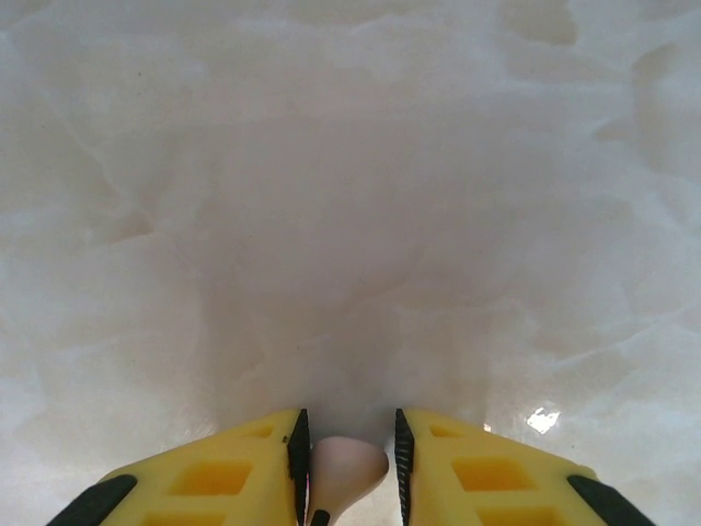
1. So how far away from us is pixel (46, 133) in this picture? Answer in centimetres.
Approx. 8.0 centimeters
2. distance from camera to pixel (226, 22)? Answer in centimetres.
Approx. 7.6 centimeters
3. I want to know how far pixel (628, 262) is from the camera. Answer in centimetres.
Approx. 8.5 centimeters
